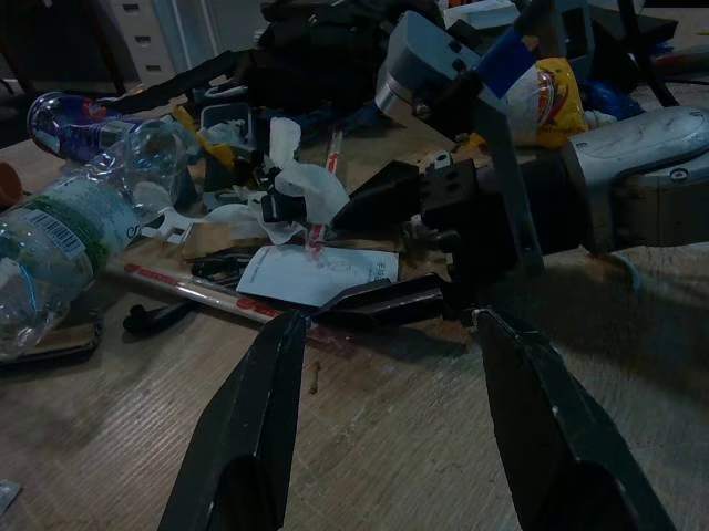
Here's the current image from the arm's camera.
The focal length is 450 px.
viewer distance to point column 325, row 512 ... 169 millimeters
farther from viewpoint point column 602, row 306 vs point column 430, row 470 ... Point column 602, row 306
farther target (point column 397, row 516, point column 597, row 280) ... Point column 597, row 280
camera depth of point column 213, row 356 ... 243 millimeters
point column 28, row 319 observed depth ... 225 millimeters
